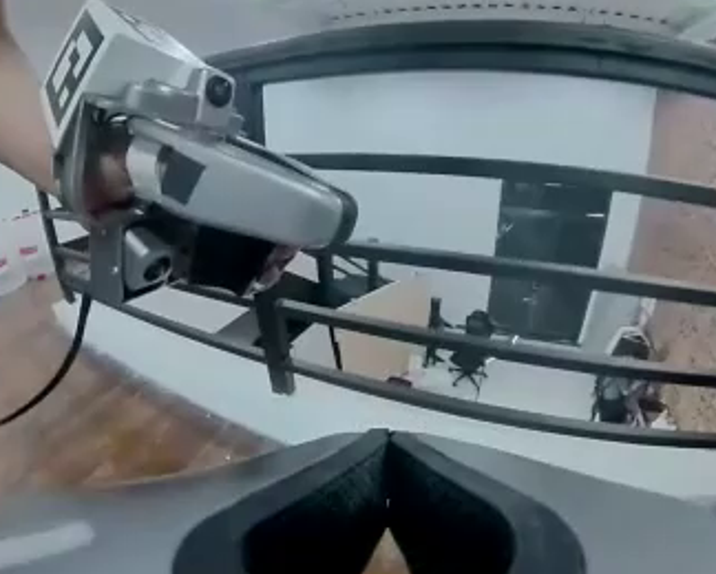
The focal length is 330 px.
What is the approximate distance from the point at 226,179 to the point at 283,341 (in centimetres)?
66.8

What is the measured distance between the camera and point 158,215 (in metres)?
0.189

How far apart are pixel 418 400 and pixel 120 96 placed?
737mm

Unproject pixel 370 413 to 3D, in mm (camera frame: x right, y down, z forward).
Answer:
(26, 303, 769)

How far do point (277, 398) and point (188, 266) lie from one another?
27.95 inches

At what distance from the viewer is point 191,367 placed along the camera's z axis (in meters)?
0.952

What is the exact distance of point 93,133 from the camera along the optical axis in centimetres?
15.2

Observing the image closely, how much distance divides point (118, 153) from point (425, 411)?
30.21 inches

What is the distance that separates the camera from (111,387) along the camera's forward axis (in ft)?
3.029

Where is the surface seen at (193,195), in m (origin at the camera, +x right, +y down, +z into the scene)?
(-0.072, -0.039, 0.136)

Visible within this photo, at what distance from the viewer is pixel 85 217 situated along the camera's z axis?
6.71 inches

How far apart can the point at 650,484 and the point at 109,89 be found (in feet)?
3.161

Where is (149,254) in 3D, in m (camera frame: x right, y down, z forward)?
(-0.118, -0.017, 0.174)

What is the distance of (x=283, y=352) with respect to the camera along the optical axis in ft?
2.552

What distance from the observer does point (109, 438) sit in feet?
2.466

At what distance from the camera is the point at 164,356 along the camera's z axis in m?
0.998

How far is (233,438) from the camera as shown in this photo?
2.612 feet

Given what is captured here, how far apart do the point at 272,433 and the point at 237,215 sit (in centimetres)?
79.5
